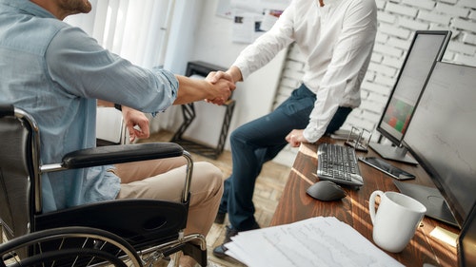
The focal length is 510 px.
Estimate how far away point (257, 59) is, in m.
1.777
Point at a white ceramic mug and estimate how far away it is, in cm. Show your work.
Location: (394, 219)
Edge pixels: (392, 251), (396, 192)
Apparent size = √((396 - 392)² + (251 - 192)²) = 59 px
True size ≈ 10.9 cm
Distance from the camera = focal length · true size / apparent size = 510 · 10.9 / 59 = 94.2 cm
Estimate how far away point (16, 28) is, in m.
0.928
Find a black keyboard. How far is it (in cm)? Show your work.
Location: (338, 164)
Edge pixels: (317, 148), (363, 183)
Apparent size = √((363 - 317)² + (183 - 148)²) = 58 px
True size ≈ 14.5 cm
Distance from the camera = focal length · true size / apparent size = 510 · 14.5 / 58 = 127.5 cm
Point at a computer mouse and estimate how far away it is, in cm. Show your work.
Location: (326, 191)
Edge pixels: (306, 190), (346, 193)
Apparent size = √((346 - 306)² + (193 - 190)²) = 40 px
True size ≈ 8.6 cm
Distance from the camera = focal length · true size / apparent size = 510 · 8.6 / 40 = 109.7 cm
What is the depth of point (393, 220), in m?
0.925
